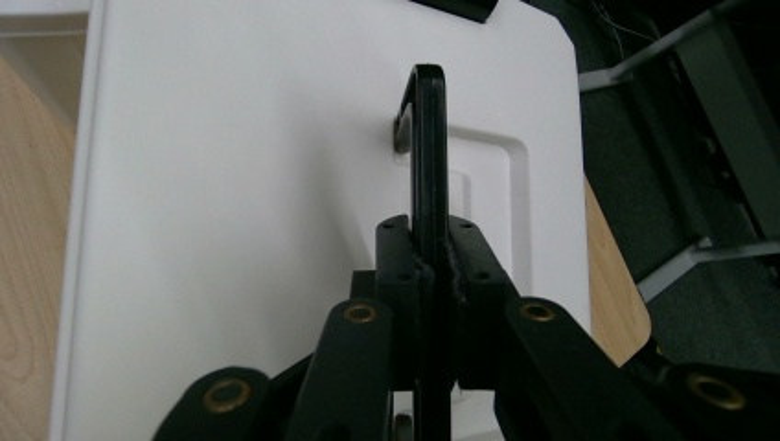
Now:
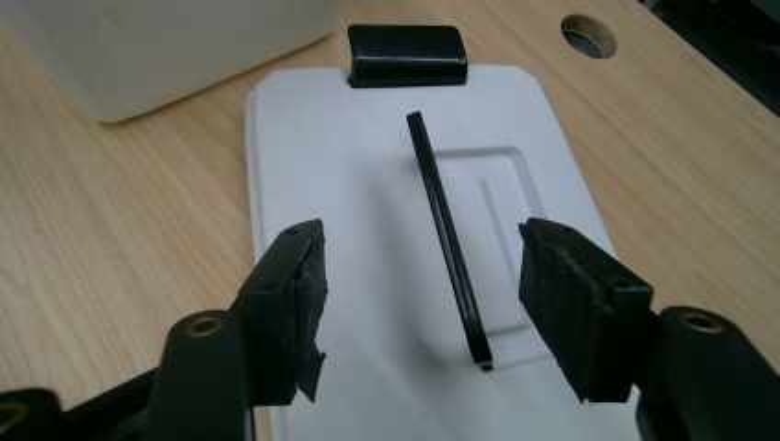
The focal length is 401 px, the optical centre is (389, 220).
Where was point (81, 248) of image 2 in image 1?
[37, 231]
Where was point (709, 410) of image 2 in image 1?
on the gripper
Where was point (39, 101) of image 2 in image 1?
[21, 88]
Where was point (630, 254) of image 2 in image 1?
hidden
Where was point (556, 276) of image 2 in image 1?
on the gripper
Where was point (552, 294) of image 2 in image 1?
on the gripper
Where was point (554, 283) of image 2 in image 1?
on the gripper
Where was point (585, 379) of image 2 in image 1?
on the gripper
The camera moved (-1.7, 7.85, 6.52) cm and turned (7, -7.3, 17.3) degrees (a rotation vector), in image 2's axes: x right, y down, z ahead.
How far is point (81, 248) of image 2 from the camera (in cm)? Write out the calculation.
Same point in image 1: (37, 231)
Lens distortion: small
Corrected for the turn = (37, 231) rotated by (-7, 7.3, -17.3) degrees = (135, 367)
Parallax in y = 367 - 248 = 119 px
Pixels from centre = 367 - 220 = 147 px
Depth = (focal length × move down - pixels from centre × move ahead) / parallax = (401 × 7.85 - 147 × 6.52) / 119 = (3147.85 - 958.44) / 119 = 2189.41 / 119 = 18.4 cm
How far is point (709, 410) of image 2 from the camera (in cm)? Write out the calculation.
Same point in image 1: it moves with the camera, so can't triangulate
Estimated depth ≈ 5.0 cm
